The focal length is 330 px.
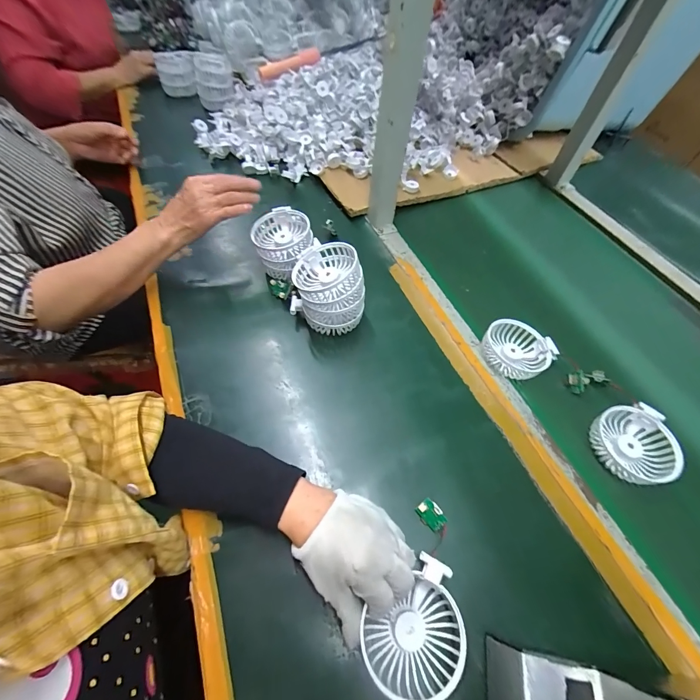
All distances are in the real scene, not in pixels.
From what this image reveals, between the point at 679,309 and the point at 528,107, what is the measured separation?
0.505 meters

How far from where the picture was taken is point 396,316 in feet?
1.710

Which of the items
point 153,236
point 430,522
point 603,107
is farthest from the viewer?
point 603,107

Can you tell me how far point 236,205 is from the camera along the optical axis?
46.5 cm

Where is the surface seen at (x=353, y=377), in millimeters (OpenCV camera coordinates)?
(5, 38, 465)

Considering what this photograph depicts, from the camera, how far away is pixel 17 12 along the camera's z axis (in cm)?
63.5

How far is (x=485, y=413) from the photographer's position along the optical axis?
42.9 cm

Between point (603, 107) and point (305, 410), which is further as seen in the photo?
point (603, 107)

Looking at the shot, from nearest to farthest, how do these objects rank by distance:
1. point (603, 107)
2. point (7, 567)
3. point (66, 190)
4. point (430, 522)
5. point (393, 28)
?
point (7, 567) < point (430, 522) < point (393, 28) < point (66, 190) < point (603, 107)

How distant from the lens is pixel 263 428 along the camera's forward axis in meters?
0.412

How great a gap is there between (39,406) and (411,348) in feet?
1.343

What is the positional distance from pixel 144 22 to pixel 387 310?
1137 millimetres

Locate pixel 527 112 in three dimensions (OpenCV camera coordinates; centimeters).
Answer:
(38.0, -51.0, 71.6)

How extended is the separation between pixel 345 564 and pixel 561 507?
25.8 centimetres

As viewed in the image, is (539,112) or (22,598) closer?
(22,598)

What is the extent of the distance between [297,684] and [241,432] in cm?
24.1

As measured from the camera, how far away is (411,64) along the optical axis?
406mm

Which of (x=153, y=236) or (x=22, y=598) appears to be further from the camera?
(x=153, y=236)

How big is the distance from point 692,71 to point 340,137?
85.49 inches

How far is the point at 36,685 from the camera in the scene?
6.88 inches

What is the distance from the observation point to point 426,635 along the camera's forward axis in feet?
0.993

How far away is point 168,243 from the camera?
46.3cm

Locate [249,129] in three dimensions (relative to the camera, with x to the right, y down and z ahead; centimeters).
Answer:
(-22.1, -48.7, 73.7)
